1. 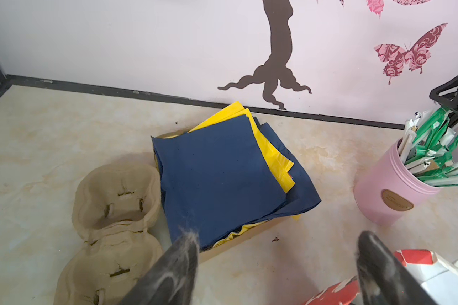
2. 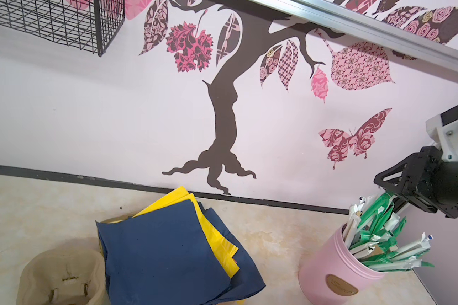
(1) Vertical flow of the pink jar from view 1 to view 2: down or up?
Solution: Down
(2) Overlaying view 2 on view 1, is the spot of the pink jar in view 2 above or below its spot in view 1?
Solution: Below
